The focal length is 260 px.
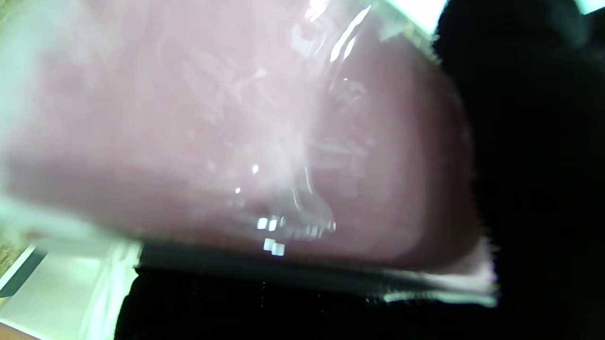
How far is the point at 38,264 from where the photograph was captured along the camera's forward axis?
1.379ft

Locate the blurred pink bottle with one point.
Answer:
(237,142)

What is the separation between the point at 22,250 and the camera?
0.35 meters

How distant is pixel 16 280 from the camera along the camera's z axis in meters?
0.39

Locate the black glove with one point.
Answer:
[534, 166]
